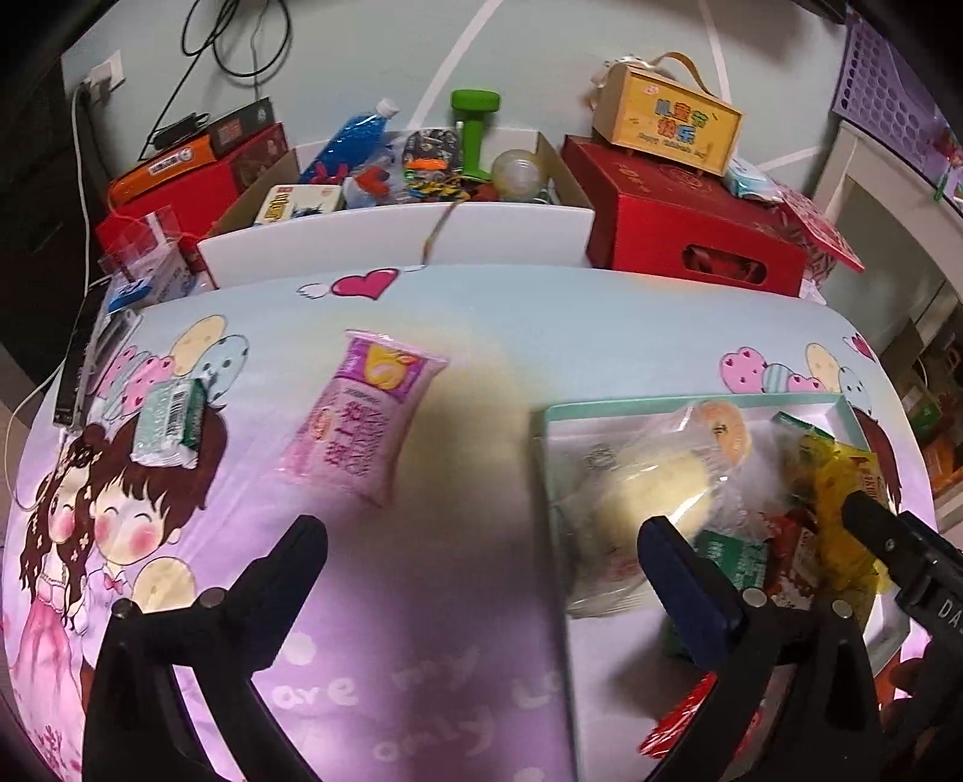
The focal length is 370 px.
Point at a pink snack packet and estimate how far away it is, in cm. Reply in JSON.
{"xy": [362, 415], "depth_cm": 18.1}
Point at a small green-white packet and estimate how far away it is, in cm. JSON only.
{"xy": [169, 431], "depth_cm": 17.9}
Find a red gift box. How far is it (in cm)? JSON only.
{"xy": [693, 223], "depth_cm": 33.0}
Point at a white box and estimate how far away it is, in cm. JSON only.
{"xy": [398, 241], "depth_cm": 31.1}
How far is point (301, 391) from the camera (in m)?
0.225
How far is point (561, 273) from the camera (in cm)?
30.5
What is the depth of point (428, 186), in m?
0.412
